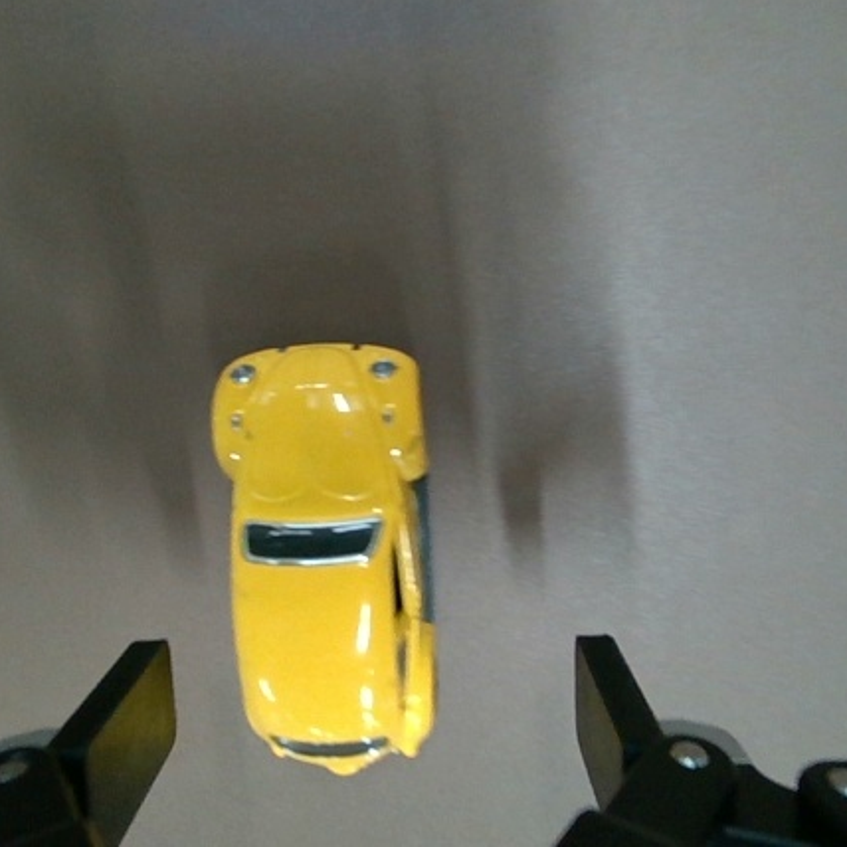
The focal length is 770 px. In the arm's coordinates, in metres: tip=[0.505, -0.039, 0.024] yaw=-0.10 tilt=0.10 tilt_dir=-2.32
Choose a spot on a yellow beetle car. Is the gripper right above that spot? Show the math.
Yellow beetle car: at (317, 436)
Spot straight below the gripper: (376, 653)
Error right in the picture: about -0.008 m
Error up in the picture: about 0.051 m
Picture right, in the arm's axes = (cos(yaw), sin(yaw)) = (cos(-0.10), sin(-0.10)) = (0.995, -0.100)
Picture up, in the arm's axes = (-sin(yaw), cos(yaw)) = (0.100, 0.995)
Move = error right * picture right + error up * picture up = -0.008 * (0.995, -0.100) + 0.051 * (0.100, 0.995) = (-0.003, 0.052) m
Target = tip + move = (0.505, -0.039) + (-0.003, 0.052) = (0.502, 0.013) m
Distance to move = sqrt((-0.003)^2 + 0.052^2) = 0.052 m
Lined up (within 0.02 m)? 0.052 >= 0.02, so no
